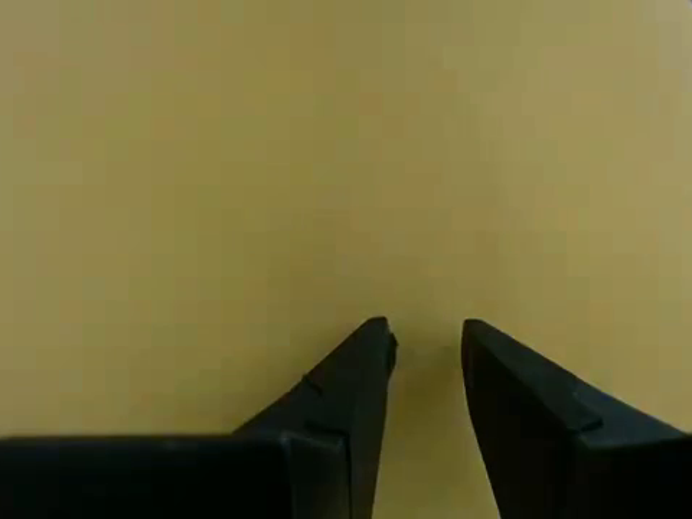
> The spot at <686, 375> is how far from the camera?
11.6 cm, roughly.
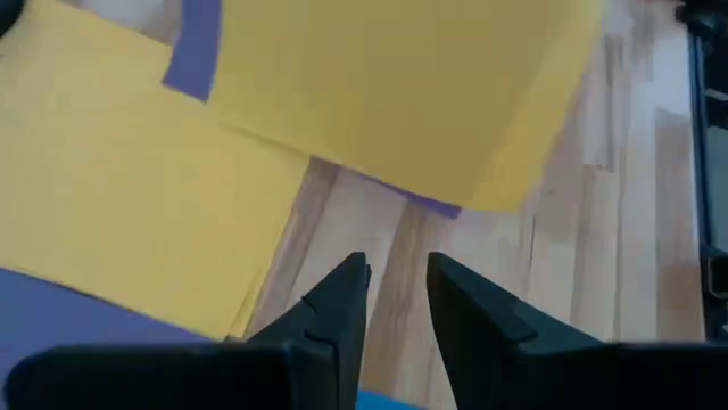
> The spot at <171, 37> is how far from the camera?
37.2 cm, roughly.
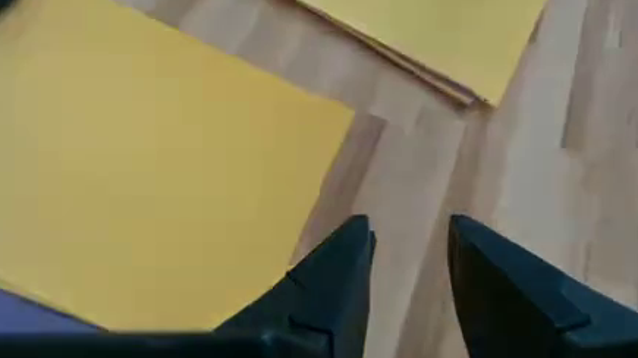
> The spot at <489, 140> is how far from the camera?
41.8 cm, roughly.
